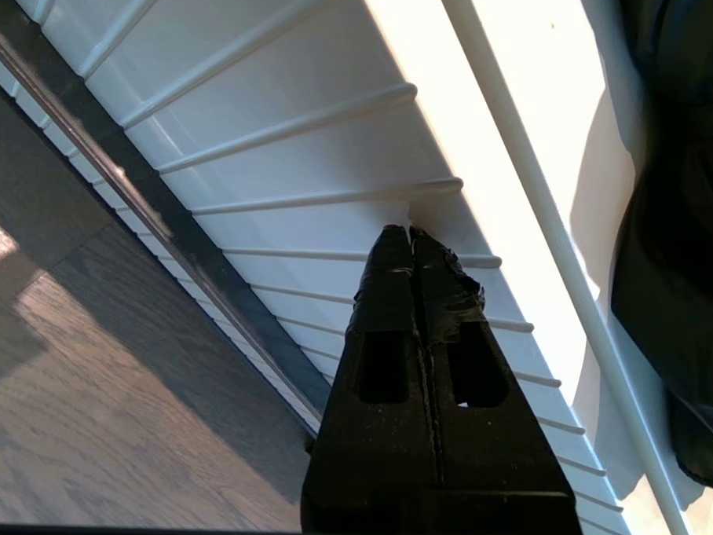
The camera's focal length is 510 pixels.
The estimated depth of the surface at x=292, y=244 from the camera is 17.5cm.
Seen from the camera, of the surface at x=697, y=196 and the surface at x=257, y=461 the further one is the surface at x=257, y=461.
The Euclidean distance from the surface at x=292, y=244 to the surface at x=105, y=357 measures 35.5cm.
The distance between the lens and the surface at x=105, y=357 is 45.3cm.
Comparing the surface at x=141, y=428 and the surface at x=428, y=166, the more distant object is the surface at x=141, y=428.
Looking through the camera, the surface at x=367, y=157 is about 11.6cm away.
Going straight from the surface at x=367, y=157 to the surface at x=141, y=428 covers 44.9cm.
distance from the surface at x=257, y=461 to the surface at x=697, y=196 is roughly 51.9cm
